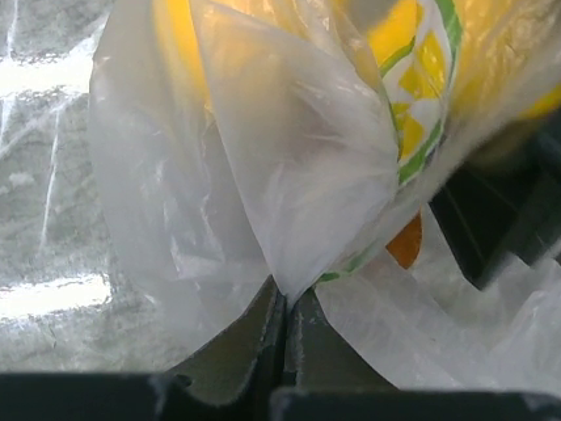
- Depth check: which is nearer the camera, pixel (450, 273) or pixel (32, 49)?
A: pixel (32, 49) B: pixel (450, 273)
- A: pixel (32, 49)
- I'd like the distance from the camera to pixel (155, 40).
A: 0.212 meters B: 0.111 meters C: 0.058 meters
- A: 0.212 meters
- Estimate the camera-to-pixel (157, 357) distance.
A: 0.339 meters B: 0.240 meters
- B: 0.240 meters
